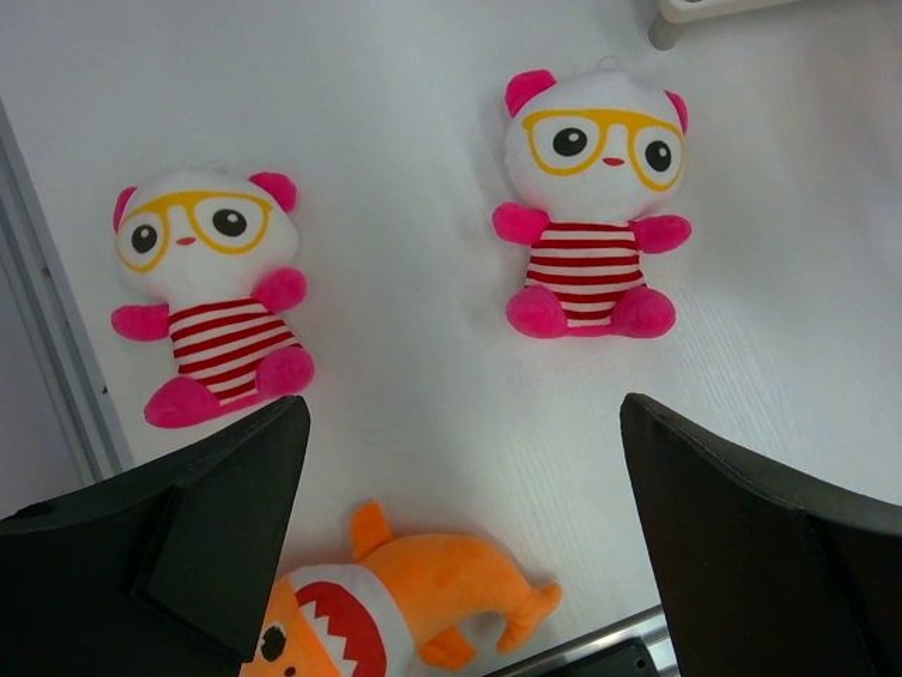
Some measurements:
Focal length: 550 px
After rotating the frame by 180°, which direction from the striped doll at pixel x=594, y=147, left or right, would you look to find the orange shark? Right.
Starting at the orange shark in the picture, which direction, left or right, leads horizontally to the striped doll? Right.
